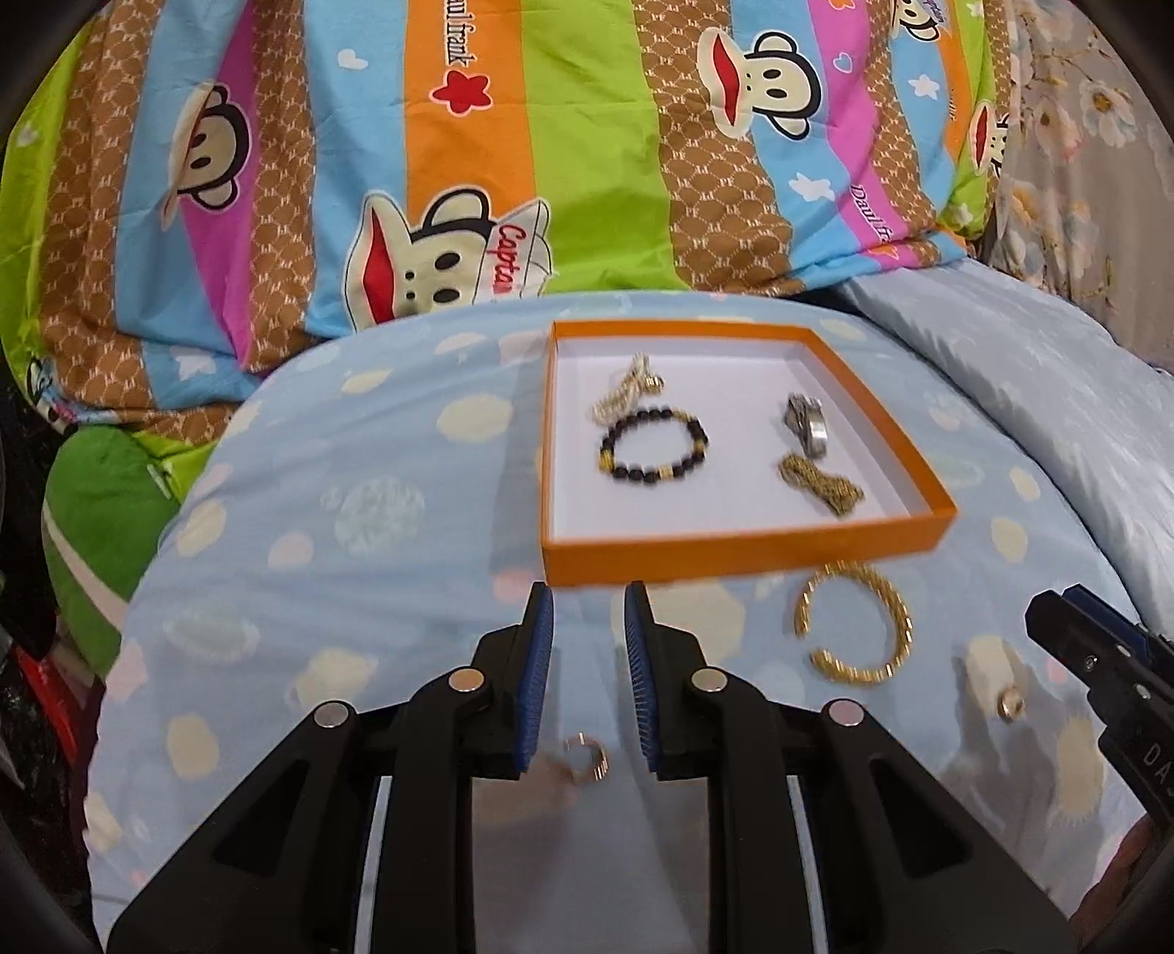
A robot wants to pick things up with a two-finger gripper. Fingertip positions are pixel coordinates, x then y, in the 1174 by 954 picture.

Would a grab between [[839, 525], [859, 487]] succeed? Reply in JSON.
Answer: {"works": true}

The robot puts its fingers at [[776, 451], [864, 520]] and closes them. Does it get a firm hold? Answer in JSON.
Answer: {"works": true}

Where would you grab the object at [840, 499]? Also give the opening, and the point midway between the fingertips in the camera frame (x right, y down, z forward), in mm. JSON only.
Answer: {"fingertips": [[763, 448], [876, 522]], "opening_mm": 80, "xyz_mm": [129, 4, 227]}

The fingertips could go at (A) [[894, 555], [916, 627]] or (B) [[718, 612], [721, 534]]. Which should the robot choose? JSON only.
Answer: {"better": "B", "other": "finger_hits_object"}

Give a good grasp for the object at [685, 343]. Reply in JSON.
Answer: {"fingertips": [[502, 495], [596, 484]]}

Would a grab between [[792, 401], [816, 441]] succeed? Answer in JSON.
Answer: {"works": false, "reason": "too_narrow"}

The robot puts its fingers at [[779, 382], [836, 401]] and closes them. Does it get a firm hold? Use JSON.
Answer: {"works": false, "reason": "misses"}

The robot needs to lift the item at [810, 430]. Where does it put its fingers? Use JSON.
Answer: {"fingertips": [[782, 424], [828, 424]]}

